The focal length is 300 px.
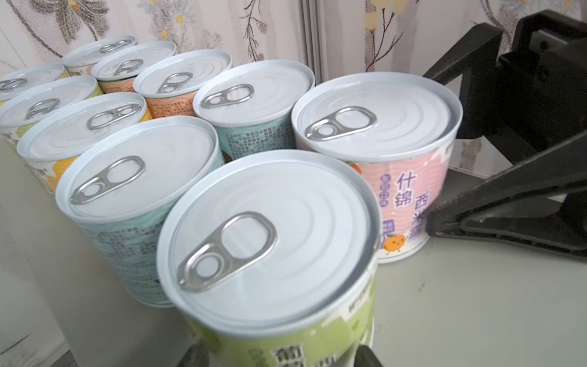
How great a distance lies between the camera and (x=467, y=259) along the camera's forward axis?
0.148 m

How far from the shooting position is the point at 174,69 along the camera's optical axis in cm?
22.5

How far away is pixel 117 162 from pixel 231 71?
9.5 cm

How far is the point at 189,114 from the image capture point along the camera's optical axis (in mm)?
194

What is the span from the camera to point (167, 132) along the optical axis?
0.512 ft

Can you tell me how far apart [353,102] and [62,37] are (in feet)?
1.565

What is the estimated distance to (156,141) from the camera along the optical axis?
0.151 m

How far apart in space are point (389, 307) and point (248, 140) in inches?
4.00

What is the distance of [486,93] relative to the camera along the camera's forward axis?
7.05 inches

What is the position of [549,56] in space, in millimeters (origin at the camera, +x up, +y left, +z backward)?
(56, -120, -145)

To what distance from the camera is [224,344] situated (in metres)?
0.082

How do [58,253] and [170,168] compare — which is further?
[58,253]

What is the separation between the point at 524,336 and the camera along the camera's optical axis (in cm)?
12.1

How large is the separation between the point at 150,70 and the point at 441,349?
24.7 centimetres

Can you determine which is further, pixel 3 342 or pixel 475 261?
pixel 3 342

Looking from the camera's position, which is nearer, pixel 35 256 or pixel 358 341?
pixel 358 341

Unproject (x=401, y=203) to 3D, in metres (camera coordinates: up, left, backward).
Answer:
(-0.008, -0.048, -0.133)

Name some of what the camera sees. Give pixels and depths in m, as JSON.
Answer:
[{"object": "green can", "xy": [273, 245], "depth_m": 0.095}]
